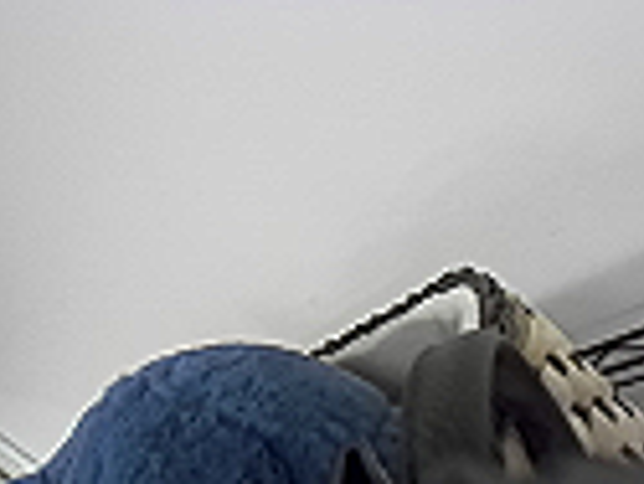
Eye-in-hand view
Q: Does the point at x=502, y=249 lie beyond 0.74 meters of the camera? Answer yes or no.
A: No
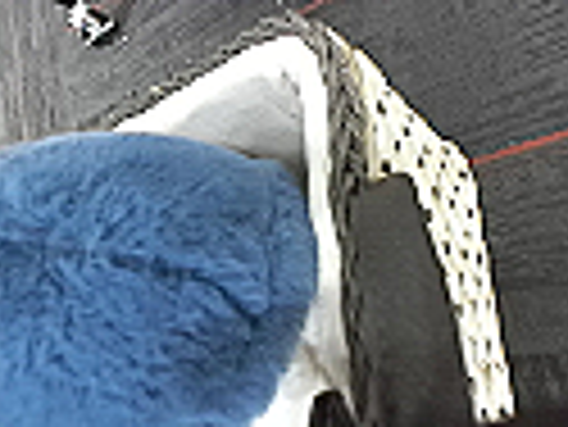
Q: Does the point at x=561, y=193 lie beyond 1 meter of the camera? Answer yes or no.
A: No
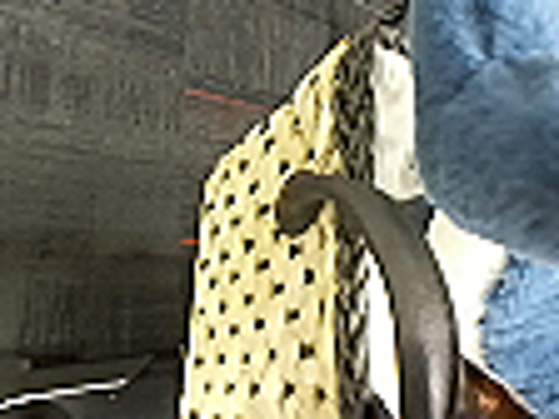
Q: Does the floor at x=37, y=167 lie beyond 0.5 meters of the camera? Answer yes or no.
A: Yes
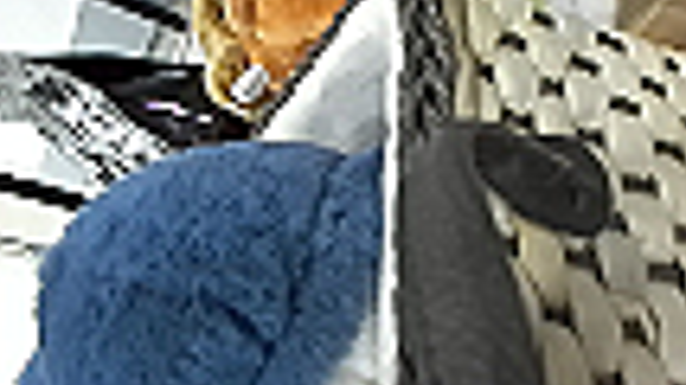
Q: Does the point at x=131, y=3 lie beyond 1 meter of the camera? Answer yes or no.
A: No
